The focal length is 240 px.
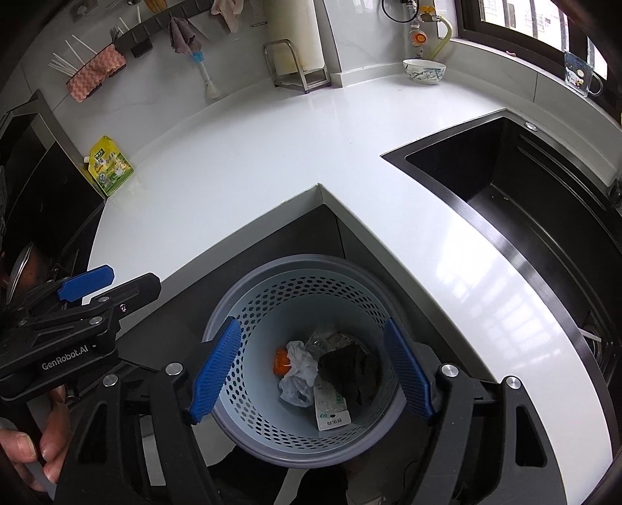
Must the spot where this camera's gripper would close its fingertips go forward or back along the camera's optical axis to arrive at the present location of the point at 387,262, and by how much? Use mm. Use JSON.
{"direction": "forward", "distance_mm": 102}

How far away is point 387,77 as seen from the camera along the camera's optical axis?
0.50m

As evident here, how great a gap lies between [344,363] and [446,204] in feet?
0.98

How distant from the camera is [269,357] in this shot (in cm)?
41.7

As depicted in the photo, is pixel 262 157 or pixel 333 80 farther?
pixel 333 80

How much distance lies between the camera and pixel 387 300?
0.842ft

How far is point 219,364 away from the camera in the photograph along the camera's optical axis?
3.50 inches

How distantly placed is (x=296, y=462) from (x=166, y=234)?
0.35 metres

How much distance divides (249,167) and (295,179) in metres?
0.10

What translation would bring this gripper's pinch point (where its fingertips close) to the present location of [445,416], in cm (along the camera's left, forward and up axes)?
(-3.9, -7.7, -0.9)

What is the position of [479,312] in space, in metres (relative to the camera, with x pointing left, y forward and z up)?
(-0.141, 0.162, -0.040)

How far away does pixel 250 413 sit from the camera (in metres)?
0.28

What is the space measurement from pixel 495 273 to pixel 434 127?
0.28m

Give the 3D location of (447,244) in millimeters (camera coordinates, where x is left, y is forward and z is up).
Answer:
(-129, 203, 20)

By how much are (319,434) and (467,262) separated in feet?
1.00

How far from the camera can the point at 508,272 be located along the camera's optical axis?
0.559 feet

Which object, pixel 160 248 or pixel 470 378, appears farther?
pixel 160 248

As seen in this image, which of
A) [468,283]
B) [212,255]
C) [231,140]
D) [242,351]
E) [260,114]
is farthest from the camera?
[260,114]

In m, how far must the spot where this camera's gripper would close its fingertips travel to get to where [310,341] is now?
0.37

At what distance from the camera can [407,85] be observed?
44.4 cm

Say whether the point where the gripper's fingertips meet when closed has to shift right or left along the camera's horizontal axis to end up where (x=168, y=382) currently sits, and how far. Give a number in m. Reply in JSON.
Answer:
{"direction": "left", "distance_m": 0.051}

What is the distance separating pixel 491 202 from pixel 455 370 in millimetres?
559

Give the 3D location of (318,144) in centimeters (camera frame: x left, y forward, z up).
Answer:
(-1.0, 34.0, 18.7)

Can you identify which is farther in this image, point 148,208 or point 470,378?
point 148,208

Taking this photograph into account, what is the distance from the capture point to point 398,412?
19.4 centimetres

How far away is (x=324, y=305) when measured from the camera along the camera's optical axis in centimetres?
40.1

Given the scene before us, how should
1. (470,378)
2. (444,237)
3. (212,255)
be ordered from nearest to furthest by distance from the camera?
(470,378) < (444,237) < (212,255)
